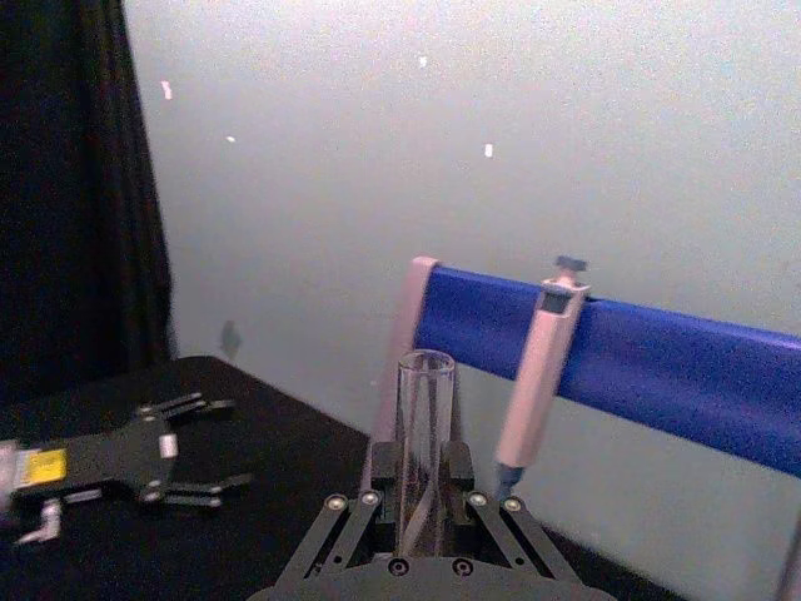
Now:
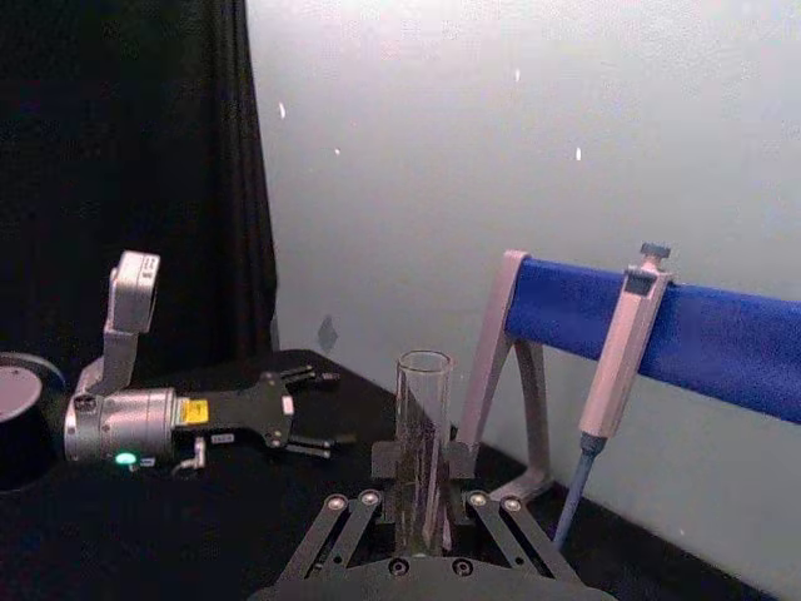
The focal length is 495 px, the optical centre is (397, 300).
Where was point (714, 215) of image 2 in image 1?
[625, 219]
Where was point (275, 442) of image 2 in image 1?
[152, 495]
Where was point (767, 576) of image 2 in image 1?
[676, 576]
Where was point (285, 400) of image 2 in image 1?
[167, 439]
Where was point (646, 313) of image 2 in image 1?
[564, 332]
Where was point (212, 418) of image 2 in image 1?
[69, 473]
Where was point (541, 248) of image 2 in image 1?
[451, 253]
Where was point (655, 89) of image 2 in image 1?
[565, 84]
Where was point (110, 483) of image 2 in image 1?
out of view
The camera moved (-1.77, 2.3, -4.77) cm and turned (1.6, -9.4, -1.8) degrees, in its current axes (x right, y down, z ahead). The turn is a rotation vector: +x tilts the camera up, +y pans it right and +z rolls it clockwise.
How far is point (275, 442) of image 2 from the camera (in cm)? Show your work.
Match in image 1: (152, 495)
Lens distortion: small
With the camera's turn undone = (152, 495) rotated by (-1.6, 9.4, 1.8) degrees = (239, 492)
Parallax in y = 492 - 442 = 50 px
Pixels from centre = 492 - 300 = 192 px
Depth = (focal length × move down - pixels from centre × move ahead) / parallax = (495 × 2.3 - 192 × (-4.77)) / 50 = (1138.5 - (-915.84)) / 50 = 2054.34 / 50 = 41.1 cm
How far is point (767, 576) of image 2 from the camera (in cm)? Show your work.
Match in image 1: (676, 576)
Lens distortion: small
With the camera's turn undone = (676, 576) rotated by (-1.6, 9.4, 1.8) degrees = (791, 640)
Parallax in y = 640 - 576 = 64 px
Pixels from centre = 640 - 300 = 340 px
Depth = (focal length × move down - pixels from centre × move ahead) / parallax = (495 × 2.3 - 340 × (-4.77)) / 64 = (1138.5 - (-1621.8)) / 64 = 2760.3 / 64 = 43.1 cm
